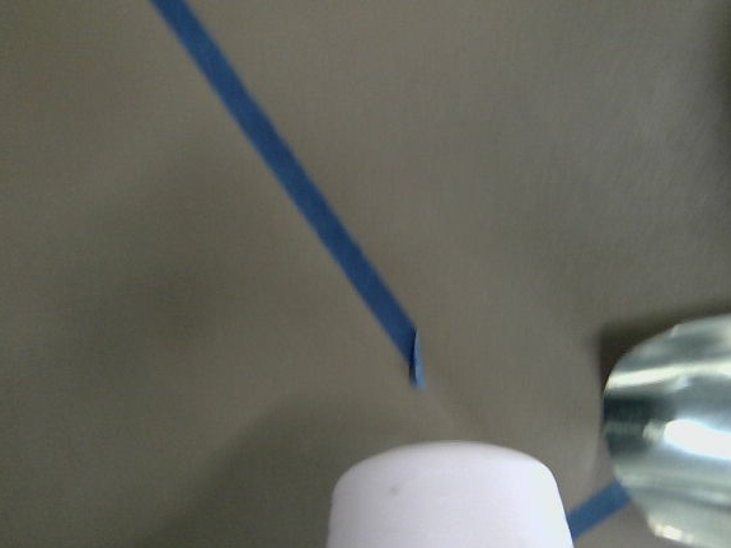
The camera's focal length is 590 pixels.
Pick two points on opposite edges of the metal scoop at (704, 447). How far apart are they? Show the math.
True size: about 8.4 cm
Edges: (704, 318), (704, 547)
Size in the image = 547 - 318 = 229 px
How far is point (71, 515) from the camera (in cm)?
21.5
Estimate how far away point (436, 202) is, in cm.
19.9
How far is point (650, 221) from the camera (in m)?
0.198
